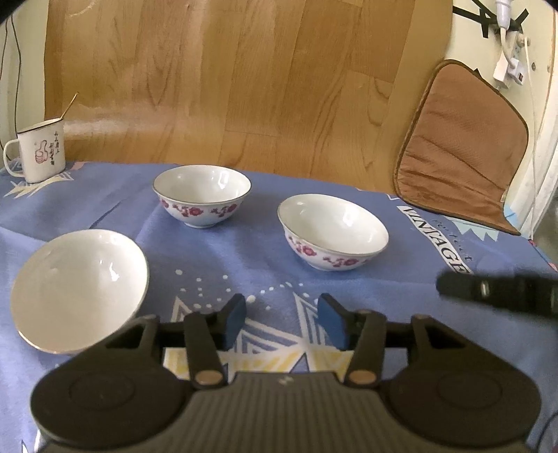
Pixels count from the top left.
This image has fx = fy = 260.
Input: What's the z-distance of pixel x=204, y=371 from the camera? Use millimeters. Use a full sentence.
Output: Pixel x=204, y=371 lies at roughly 59 mm from the camera.
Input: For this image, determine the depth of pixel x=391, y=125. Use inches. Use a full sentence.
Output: Pixel x=391, y=125 has a depth from the camera of 16.3 in.
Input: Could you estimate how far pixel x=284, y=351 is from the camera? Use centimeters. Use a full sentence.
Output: Looking through the camera, pixel x=284, y=351 is about 14.3 cm away.
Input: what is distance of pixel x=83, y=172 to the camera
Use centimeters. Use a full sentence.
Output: The distance between the lens and pixel x=83, y=172 is 28.8 cm.
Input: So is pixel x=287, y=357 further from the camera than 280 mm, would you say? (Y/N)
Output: N
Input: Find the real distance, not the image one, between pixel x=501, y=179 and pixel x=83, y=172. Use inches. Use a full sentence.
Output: The Euclidean distance from pixel x=501, y=179 to pixel x=83, y=172 measures 33.6 in.
